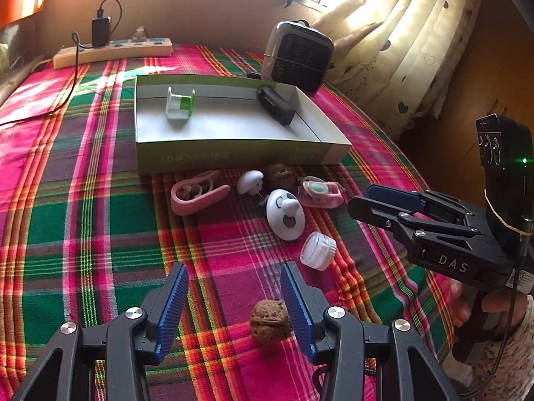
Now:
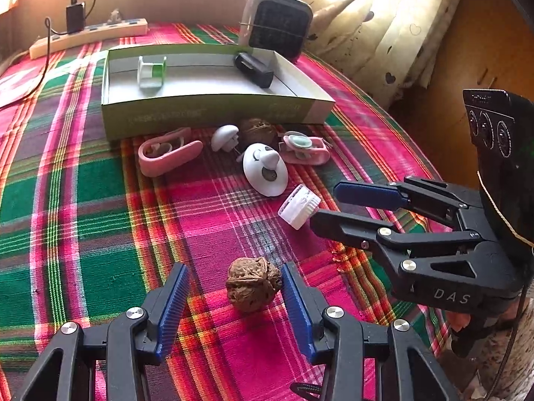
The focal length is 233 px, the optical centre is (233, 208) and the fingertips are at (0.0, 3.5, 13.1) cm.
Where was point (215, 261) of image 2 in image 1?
[238, 298]
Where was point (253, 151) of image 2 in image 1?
[275, 198]
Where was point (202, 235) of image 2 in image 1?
[227, 274]
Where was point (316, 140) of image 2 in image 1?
[332, 185]
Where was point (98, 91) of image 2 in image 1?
[126, 118]
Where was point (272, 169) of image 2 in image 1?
[292, 216]
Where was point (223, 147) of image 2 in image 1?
[248, 191]
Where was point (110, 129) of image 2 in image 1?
[142, 165]
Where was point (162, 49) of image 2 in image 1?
[190, 79]
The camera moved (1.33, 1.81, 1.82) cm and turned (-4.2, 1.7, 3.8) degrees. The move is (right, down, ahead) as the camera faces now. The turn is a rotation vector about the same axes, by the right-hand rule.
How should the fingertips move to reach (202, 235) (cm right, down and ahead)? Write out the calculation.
Same point in image 1: (227, 274)
Lens distortion: small
Without the rotation = (227, 274) rotated by (4.2, -1.7, -3.8) degrees = (224, 256)
Disparity in x = 224 − 202 = 22 px
Pixels from centre = 224 − 233 = -9 px
Depth = (focal length × move right − pixels from centre × move ahead) ÷ disparity = (233 × 1.33 − (-9) × 1.82) ÷ 22 = (309.89 − (-16.38)) ÷ 22 = 326.27 ÷ 22 = 14.8 cm
Right of the camera = (x − centre x) × depth ÷ focal length = (202 − 233) × 14.8 ÷ 233 = -2.0 cm
Down from the camera = (y − centre y) × depth ÷ focal length = (235 − 208) × 14.8 ÷ 233 = 1.7 cm
From the fingertips = (right, down, depth) − fingertips = (-2.0, 1.7, 14.8) − (0.0, 3.5, 13.1) = (-2.0, -1.8, 1.7) cm
Between the fingers? no
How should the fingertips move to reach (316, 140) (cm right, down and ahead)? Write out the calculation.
Same point in image 1: (332, 185)
Lens distortion: too large to triangulate
Estimated depth ≈ 19.7 cm
Right of the camera ≈ 7.6 cm
Down from the camera ≈ -6.3 cm
From the fingertips = (right, down, depth) − fingertips = (7.6, -6.3, 19.7) − (0.0, 3.5, 13.1) = (7.6, -9.8, 6.6) cm
Between the fingers? no
